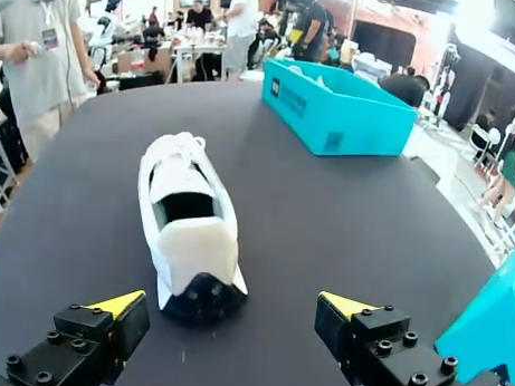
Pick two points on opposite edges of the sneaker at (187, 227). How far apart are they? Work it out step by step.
Actual span ≈ 8.7 cm
Endpoints: (144, 236), (236, 218)
Span in the image = √((236 - 144)² + (236 - 218)²) = 94 px
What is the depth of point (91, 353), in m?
0.056
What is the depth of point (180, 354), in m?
0.194
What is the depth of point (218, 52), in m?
2.246
